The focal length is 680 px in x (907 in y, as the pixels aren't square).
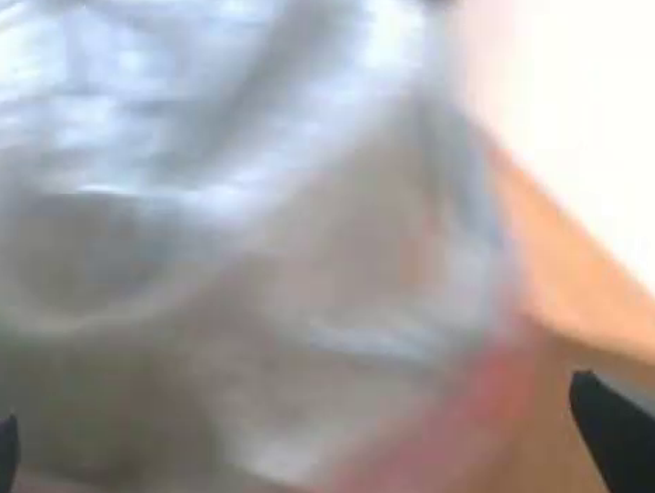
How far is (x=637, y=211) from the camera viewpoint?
0.670 meters

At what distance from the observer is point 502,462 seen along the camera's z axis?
0.509 metres

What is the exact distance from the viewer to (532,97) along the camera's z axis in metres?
0.784

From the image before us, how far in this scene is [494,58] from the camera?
0.836 metres

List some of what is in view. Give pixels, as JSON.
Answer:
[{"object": "bag", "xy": [159, 187]}]

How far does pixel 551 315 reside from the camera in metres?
0.473

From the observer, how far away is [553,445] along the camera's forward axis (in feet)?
1.752

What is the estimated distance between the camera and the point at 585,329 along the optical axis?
0.490m

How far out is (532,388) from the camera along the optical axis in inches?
19.07
